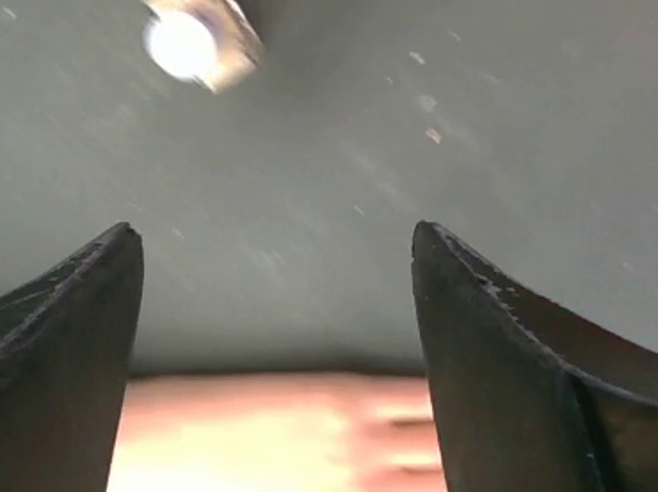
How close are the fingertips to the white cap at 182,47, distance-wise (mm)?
Estimated at 57 mm.
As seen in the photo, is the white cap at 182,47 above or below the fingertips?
The white cap at 182,47 appears above the fingertips in the photo.
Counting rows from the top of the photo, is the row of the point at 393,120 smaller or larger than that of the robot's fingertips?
The row number is smaller for the point at 393,120.
